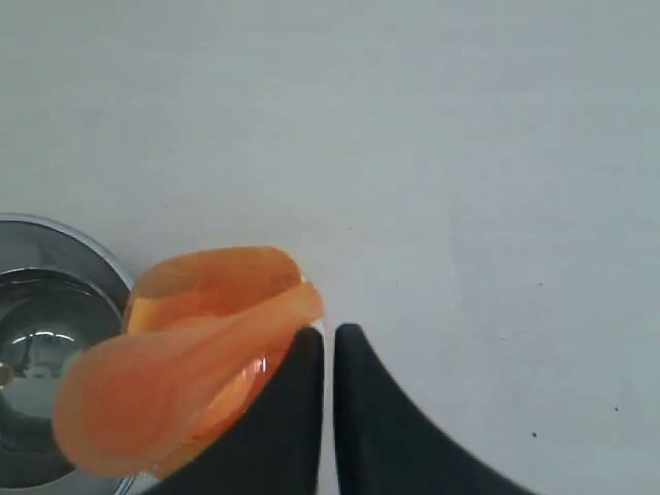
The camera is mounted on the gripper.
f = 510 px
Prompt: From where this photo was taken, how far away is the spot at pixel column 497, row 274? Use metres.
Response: 0.398 metres

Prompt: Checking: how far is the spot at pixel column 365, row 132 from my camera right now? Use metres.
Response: 0.426 metres

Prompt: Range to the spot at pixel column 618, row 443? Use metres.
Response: 0.370 metres

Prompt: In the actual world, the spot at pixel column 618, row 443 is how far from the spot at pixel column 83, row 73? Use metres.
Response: 0.515 metres

